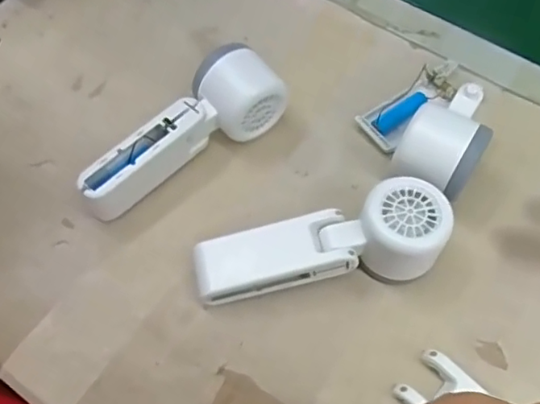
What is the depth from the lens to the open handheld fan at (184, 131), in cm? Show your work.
Opposite edges: (98, 219), (266, 63)
Physical size across the line of sight ≈ 16.7 cm
Size in pixels = √((266 - 98)² + (219 - 63)²) = 229 px
Focal length ≈ 570 px
Distance = focal length · physical size / size in pixels = 570 · 16.7 / 229 = 41.6 cm
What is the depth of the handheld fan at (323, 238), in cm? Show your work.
Opposite edges: (199, 295), (453, 211)
Physical size across the line of sight ≈ 17.5 cm
Size in pixels = √((453 - 199)² + (295 - 211)²) = 268 px
Distance = focal length · physical size / size in pixels = 570 · 17.5 / 268 = 37.2 cm
